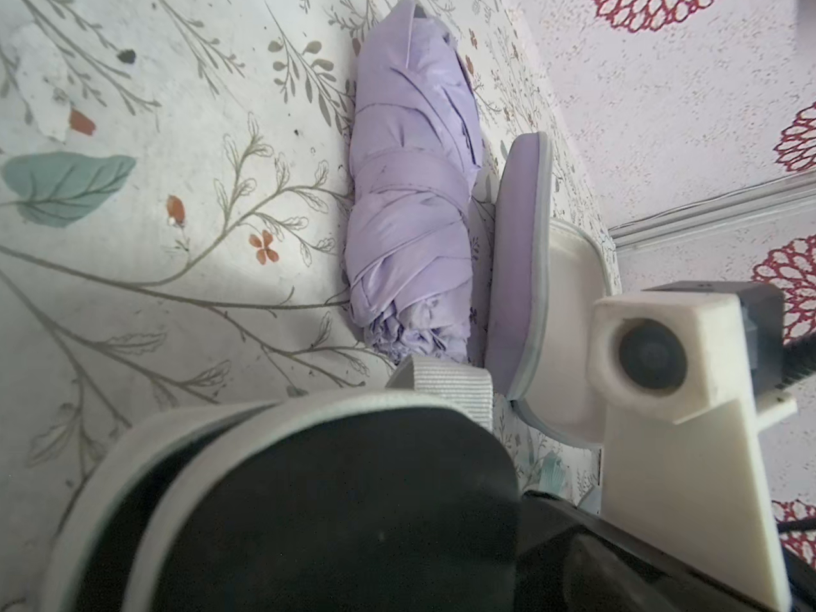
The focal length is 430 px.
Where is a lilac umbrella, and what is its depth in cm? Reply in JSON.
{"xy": [409, 215], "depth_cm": 16.3}
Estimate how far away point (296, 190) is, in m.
0.160
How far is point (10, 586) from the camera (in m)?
0.082
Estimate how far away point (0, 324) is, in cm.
8.9
